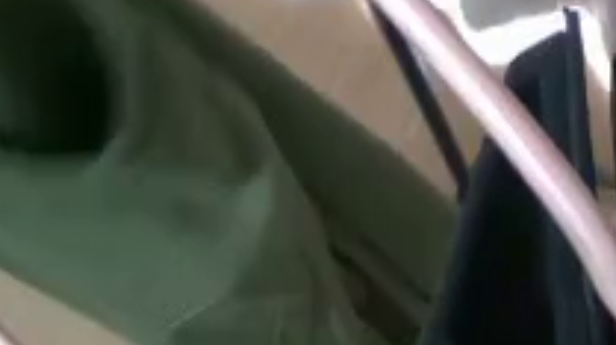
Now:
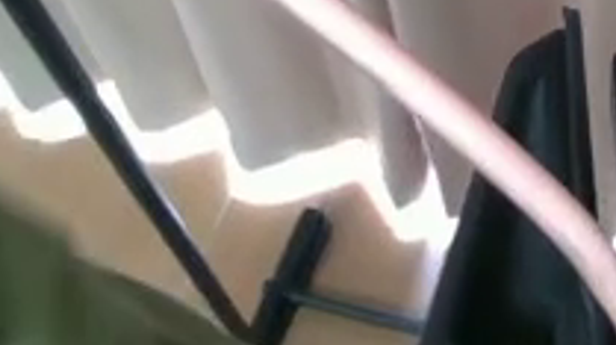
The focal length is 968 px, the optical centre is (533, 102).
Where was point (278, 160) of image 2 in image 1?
[502, 21]
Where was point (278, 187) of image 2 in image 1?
[500, 48]
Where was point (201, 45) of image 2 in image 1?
out of view
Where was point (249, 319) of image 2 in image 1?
[472, 170]
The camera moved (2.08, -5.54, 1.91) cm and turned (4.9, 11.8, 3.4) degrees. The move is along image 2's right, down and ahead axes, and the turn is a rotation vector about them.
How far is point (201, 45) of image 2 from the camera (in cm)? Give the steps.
Same point in image 1: out of view, so can't triangulate
Estimated depth ≈ 97.2 cm
